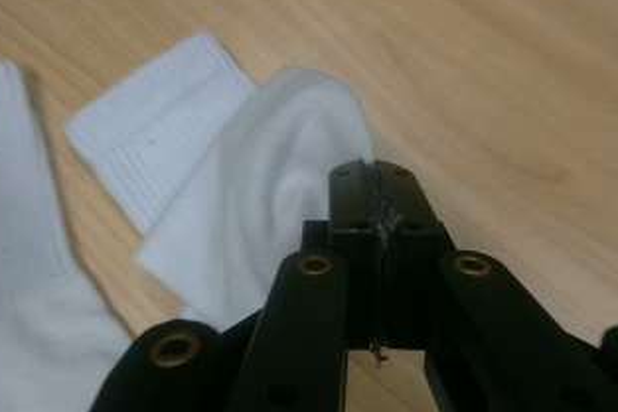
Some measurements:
Estimate the actual length of the white ribbed fabric sock located at column 143, row 131. (in inches) Leave out the unit.

2.8

